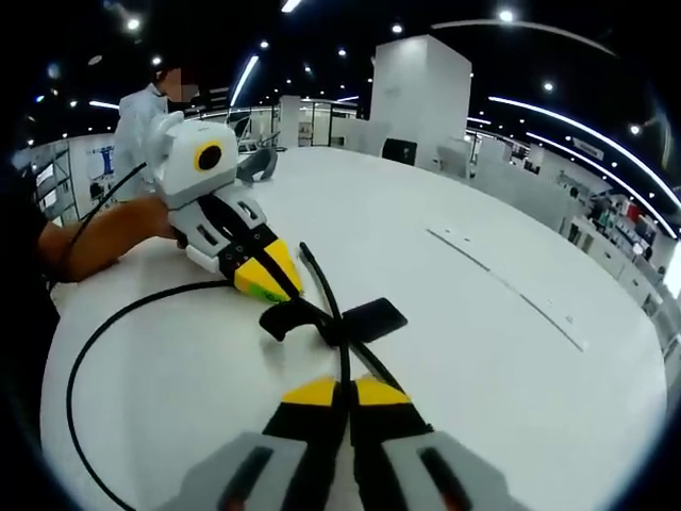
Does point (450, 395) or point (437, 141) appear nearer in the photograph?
point (450, 395)

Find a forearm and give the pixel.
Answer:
(96,241)

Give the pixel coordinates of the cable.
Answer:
[343,341]

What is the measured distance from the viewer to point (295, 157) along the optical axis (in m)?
0.992

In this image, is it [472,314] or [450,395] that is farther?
[472,314]

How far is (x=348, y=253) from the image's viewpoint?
258 mm

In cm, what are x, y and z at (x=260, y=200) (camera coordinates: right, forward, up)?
(-16.3, 40.5, 13.9)

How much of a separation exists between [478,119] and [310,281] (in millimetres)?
6750

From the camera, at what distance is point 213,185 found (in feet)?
0.544

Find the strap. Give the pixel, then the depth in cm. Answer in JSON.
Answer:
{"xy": [368, 316], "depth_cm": 17.7}

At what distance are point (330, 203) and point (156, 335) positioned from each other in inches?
13.69

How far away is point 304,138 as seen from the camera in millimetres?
5509

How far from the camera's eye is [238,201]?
18.8 centimetres

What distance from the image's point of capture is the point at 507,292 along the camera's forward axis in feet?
0.711

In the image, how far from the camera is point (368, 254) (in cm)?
26.0

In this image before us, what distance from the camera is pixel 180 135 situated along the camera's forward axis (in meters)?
0.113

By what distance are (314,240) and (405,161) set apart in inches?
100.62

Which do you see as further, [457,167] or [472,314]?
[457,167]

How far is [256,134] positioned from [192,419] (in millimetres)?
6648

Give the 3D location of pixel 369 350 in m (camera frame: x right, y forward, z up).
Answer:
(0.018, 0.147, -0.055)
